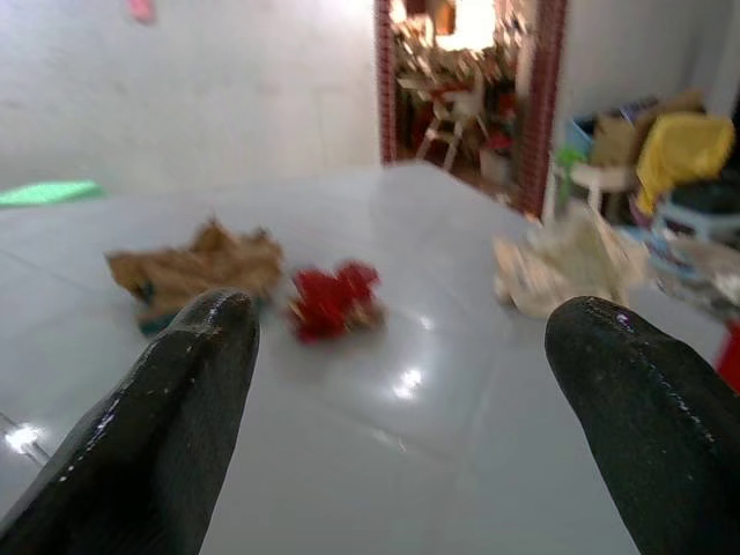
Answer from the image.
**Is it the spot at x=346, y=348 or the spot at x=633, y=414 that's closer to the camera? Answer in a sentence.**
Comparing the spot at x=346, y=348 and the spot at x=633, y=414, the smaller distance from the camera belongs to the spot at x=633, y=414.

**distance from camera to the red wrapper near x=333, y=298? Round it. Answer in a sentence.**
The range from the camera to the red wrapper near x=333, y=298 is 33 centimeters.

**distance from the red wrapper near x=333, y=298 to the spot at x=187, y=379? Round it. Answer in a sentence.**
Between the red wrapper near x=333, y=298 and the spot at x=187, y=379, the distance is 26 centimeters.

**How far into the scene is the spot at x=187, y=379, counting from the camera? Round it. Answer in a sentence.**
The z-distance from the camera to the spot at x=187, y=379 is 7 centimeters.

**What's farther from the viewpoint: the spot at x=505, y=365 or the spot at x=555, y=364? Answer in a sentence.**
Between the spot at x=505, y=365 and the spot at x=555, y=364, the more distant from the lens is the spot at x=505, y=365.

